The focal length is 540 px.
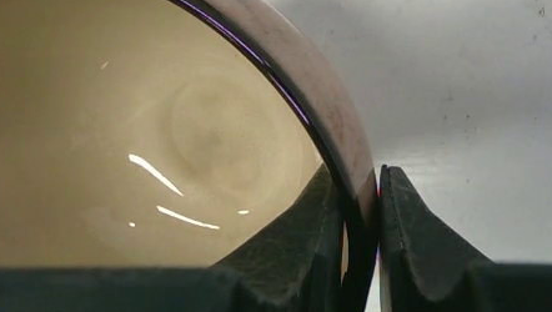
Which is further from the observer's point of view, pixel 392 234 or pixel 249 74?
pixel 249 74

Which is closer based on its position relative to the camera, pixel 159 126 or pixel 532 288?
pixel 532 288

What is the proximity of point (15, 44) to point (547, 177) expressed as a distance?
0.197 m

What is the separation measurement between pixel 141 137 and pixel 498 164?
14.2 cm

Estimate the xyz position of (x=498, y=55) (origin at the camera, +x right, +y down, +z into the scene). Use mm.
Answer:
(91, -41, 207)

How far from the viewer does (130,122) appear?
0.186m

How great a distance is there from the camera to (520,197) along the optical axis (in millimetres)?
222

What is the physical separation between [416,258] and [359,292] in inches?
1.63

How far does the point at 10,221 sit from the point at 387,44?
14.6 centimetres

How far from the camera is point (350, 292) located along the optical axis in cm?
11.7

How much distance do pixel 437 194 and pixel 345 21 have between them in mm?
85

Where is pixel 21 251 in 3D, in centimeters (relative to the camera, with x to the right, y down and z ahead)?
(-7.4, 2.8, 18.0)

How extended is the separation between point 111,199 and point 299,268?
12.6 centimetres

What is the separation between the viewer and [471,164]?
224mm

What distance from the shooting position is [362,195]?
0.381 ft

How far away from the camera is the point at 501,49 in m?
0.206

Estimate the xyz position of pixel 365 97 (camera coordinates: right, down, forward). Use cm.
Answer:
(3.9, -2.5, 23.0)

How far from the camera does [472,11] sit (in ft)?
0.674

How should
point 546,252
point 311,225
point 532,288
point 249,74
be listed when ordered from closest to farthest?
1. point 532,288
2. point 311,225
3. point 249,74
4. point 546,252

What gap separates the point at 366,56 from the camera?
22.4cm

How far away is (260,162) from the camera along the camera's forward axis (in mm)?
186

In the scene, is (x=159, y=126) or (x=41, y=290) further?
(x=159, y=126)

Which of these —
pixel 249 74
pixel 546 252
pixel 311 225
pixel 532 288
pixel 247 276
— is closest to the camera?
pixel 532 288
